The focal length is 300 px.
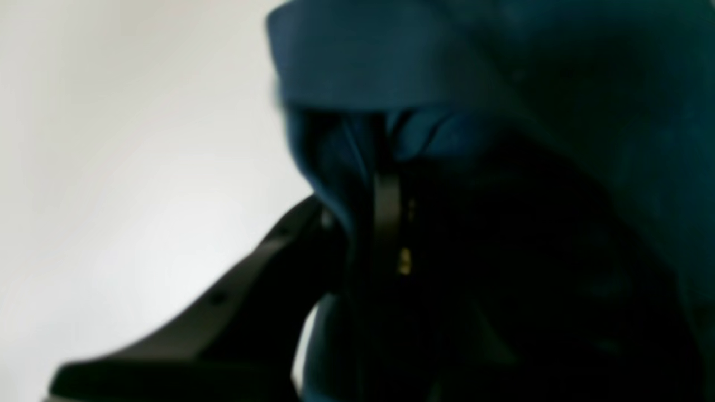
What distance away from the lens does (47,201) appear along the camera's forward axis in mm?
119

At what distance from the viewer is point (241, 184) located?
12.4cm

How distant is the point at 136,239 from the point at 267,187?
5.7 cm

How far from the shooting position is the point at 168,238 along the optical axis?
0.402 ft

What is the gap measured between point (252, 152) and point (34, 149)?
8.5 cm

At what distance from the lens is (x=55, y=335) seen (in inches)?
4.79

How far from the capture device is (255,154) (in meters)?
0.124

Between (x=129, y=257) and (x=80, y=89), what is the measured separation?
6.9cm

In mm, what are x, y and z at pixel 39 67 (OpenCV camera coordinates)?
(-127, -54, 116)

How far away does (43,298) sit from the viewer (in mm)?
120

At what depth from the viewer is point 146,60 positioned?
0.391 feet

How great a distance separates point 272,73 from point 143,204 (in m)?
0.074

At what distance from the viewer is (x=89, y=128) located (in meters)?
0.118

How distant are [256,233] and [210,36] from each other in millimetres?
81

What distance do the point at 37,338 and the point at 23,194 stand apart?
0.194 feet

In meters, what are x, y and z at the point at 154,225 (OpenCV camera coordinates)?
(-0.084, 0.009, 0.122)

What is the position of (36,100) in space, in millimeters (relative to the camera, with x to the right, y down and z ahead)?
(-129, -41, 116)

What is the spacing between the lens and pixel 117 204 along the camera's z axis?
121mm
